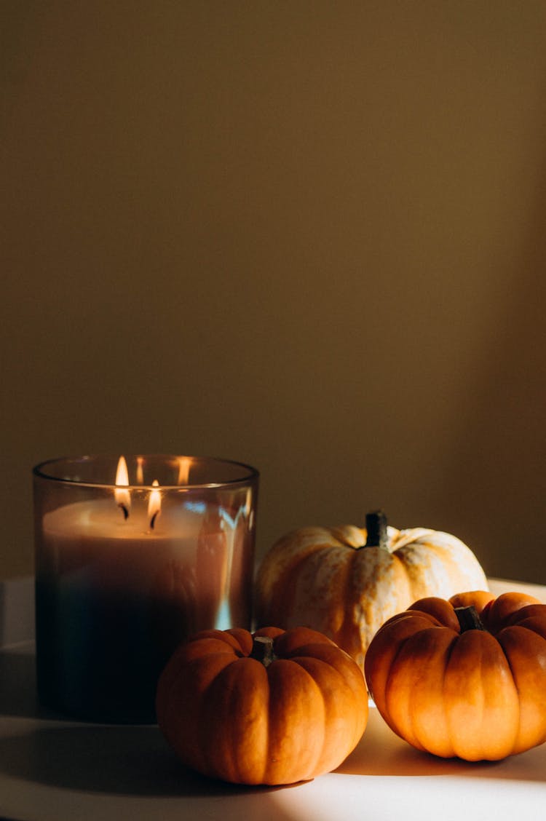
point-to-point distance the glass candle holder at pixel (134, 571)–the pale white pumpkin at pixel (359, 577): 109 mm
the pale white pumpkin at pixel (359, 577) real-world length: 96 mm
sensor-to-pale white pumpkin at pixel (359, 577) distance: 635 mm
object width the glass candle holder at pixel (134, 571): 91 mm
